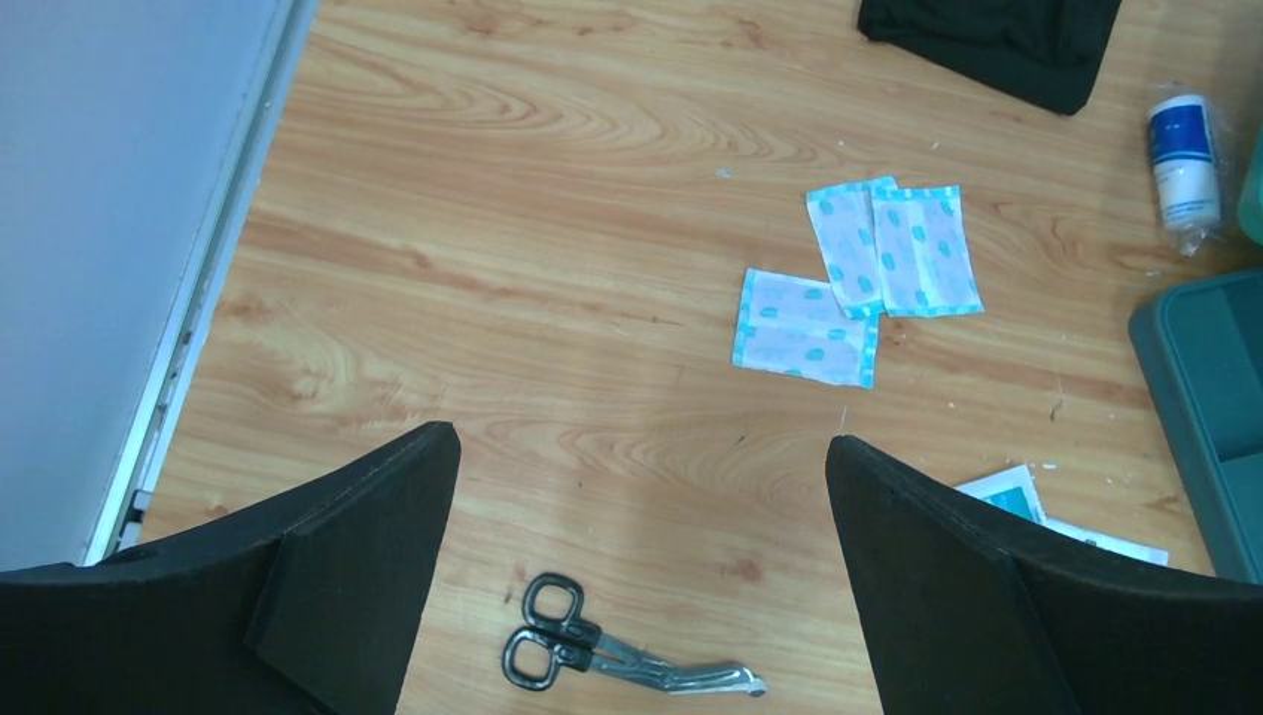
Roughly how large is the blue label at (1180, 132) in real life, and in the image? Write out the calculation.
Physical size ~ 3.5 cm
Edges: (1180, 106), (1181, 158)
Apparent size = sqrt((1181 - 1180)**2 + (158 - 106)**2) = 52 px
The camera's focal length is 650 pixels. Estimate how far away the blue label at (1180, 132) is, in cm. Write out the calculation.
Distance = focal length * physical size / apparent size = 650 * 3.5 / 52 = 43.8 cm
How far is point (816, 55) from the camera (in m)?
0.435
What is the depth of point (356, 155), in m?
0.407
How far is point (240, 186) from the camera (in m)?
0.425
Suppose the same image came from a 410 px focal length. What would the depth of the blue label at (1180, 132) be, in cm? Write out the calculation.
Distance = focal length * physical size / apparent size = 410 * 3.5 / 52 = 27.6 cm
